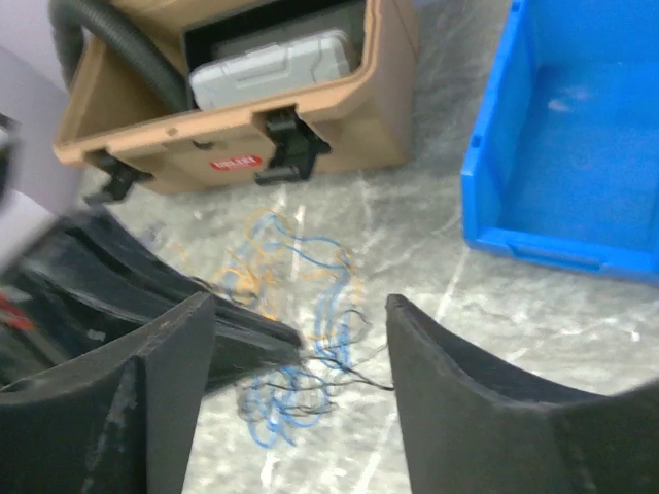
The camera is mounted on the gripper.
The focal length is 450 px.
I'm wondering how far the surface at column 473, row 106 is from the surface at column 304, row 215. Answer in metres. 0.236 m.
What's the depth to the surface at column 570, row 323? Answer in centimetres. 39.7 cm.
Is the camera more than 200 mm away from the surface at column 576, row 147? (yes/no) Yes.
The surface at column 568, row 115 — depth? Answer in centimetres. 45.4 cm.
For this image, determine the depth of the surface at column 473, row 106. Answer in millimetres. 509 mm.
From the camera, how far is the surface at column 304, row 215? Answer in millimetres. 568 mm.
